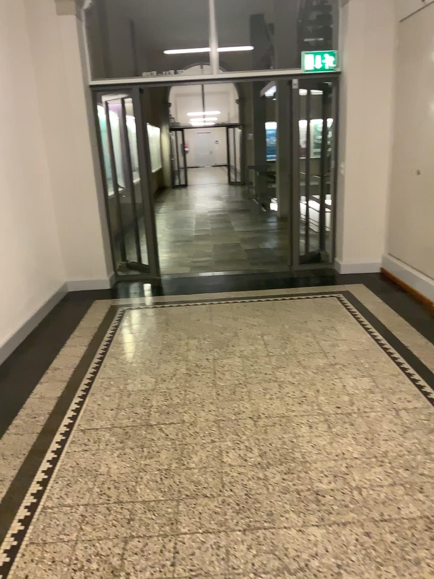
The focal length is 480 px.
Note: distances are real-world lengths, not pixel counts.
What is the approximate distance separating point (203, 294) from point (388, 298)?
180 cm

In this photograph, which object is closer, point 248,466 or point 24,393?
point 248,466

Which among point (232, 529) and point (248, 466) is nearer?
point (232, 529)

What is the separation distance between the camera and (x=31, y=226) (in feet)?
14.6

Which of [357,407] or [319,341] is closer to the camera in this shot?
[357,407]

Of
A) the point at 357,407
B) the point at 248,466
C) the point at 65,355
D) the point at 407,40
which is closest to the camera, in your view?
the point at 248,466

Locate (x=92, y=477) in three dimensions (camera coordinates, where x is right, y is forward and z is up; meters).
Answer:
(-0.59, 2.28, -0.92)

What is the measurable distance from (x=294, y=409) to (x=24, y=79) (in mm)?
3778

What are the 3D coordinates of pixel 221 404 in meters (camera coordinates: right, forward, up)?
(0.03, 2.86, -0.72)

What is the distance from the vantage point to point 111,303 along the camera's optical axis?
4.82 m

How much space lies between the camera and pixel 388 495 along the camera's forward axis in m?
2.07

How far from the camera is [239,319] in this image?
167 inches

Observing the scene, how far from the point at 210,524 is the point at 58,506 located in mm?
685

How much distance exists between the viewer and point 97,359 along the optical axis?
355 cm

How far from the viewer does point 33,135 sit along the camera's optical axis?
4625 mm

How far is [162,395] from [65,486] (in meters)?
0.88

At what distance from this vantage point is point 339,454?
2.35 metres

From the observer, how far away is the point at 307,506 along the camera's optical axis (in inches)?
79.6

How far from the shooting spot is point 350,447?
239 centimetres

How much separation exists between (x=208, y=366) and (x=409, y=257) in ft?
8.06

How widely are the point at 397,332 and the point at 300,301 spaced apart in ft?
3.53

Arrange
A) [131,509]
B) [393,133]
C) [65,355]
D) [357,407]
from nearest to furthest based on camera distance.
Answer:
[131,509], [357,407], [65,355], [393,133]

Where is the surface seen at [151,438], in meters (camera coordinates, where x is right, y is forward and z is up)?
(-0.34, 2.56, -0.83)
